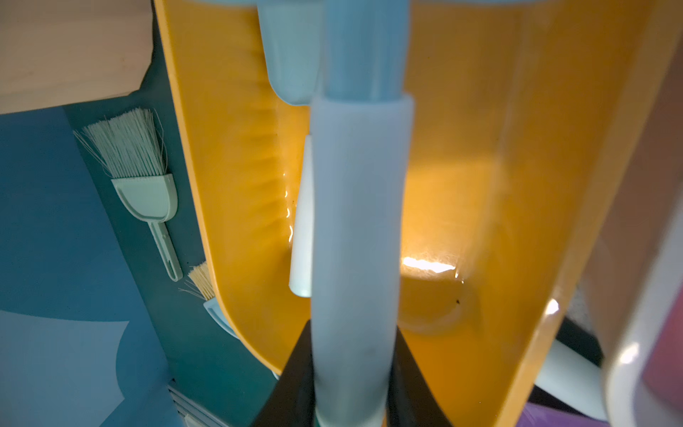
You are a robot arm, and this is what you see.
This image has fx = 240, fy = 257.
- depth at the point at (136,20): 18.1 cm
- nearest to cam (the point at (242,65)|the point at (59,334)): the point at (242,65)
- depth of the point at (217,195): 13.6 cm
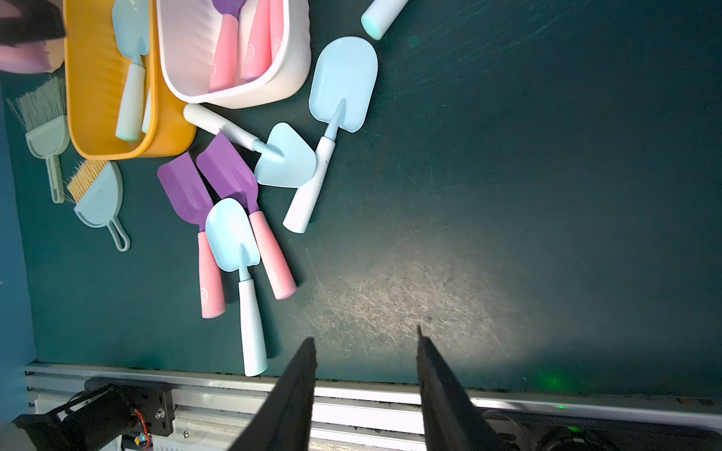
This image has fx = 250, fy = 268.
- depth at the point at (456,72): 24.8 cm
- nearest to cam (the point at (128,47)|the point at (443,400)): the point at (443,400)
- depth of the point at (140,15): 36.4 cm
